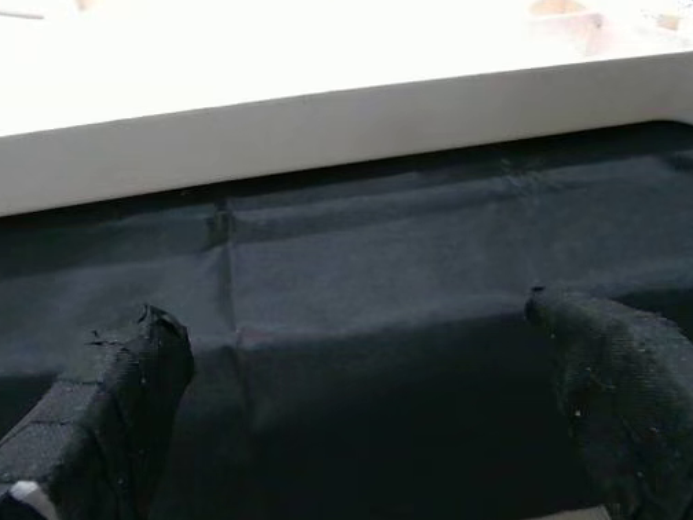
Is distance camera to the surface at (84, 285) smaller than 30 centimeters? Yes.
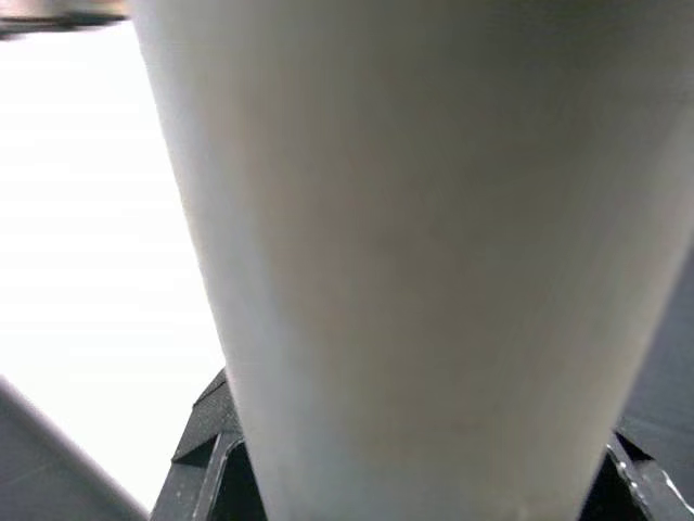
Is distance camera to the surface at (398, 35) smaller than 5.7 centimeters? Yes.
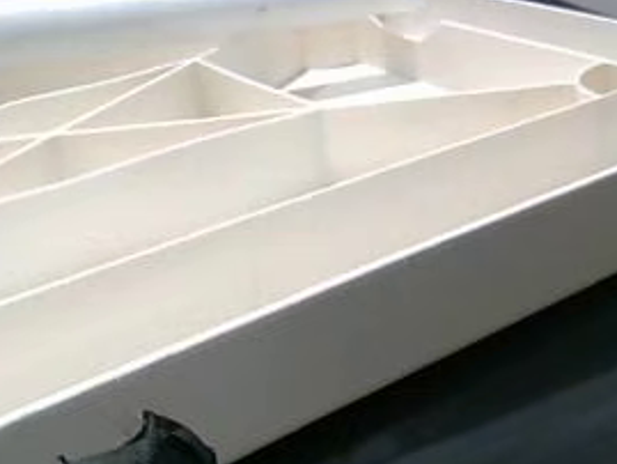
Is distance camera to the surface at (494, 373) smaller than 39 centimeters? Yes.
